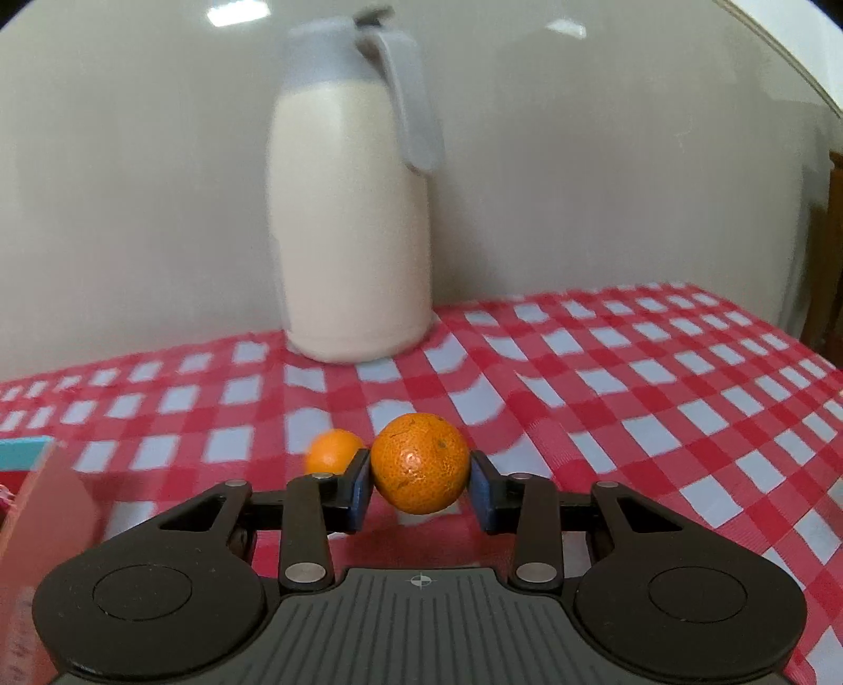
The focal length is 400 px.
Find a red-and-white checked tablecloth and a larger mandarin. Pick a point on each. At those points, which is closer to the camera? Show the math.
Red-and-white checked tablecloth: at (659, 401), depth ≈ 24.6 cm
Larger mandarin: at (420, 462), depth ≈ 12.3 cm
Depths: 12.3 < 24.6
Answer: larger mandarin
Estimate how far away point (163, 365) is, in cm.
31.5
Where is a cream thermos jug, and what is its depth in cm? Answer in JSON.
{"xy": [351, 211], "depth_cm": 24.7}
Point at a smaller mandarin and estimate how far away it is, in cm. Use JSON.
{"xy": [333, 452], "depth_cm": 18.2}
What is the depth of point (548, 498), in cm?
9.0
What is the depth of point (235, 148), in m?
0.314
